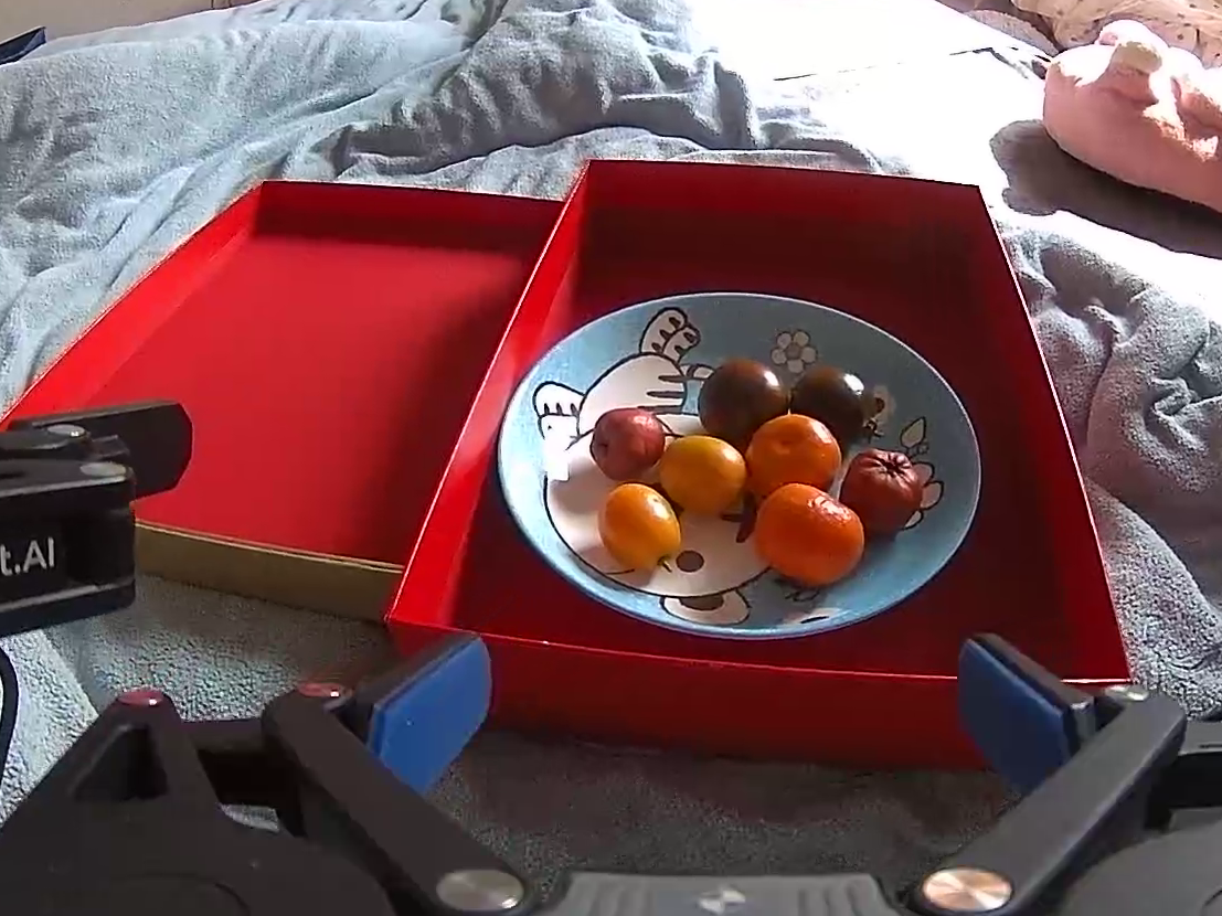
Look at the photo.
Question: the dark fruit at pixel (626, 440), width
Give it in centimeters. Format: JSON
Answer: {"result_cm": 3.2}

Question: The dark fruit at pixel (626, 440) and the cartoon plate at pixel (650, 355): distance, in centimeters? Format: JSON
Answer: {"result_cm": 7.3}

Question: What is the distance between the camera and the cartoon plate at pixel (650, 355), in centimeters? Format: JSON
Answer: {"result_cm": 40.3}

